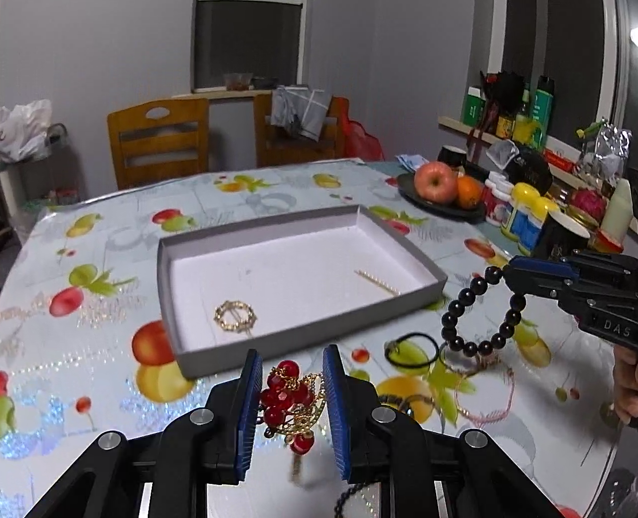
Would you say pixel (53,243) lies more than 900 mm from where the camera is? no
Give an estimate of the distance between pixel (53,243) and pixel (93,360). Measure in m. roughly 0.300 m
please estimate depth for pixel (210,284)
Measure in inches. roughly 13.3 in
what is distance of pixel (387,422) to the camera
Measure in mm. roughly 74 mm
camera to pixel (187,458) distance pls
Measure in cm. roughly 5.8 cm
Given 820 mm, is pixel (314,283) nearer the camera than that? yes
